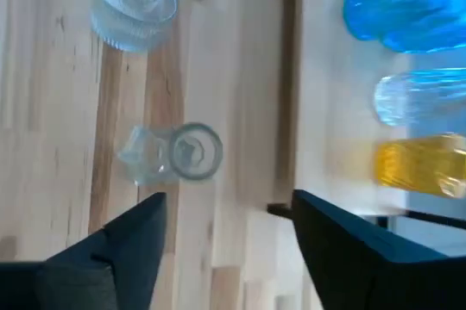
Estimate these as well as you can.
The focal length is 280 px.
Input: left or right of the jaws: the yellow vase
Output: I'm going with right.
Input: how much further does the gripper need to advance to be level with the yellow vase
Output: 19.0 cm.
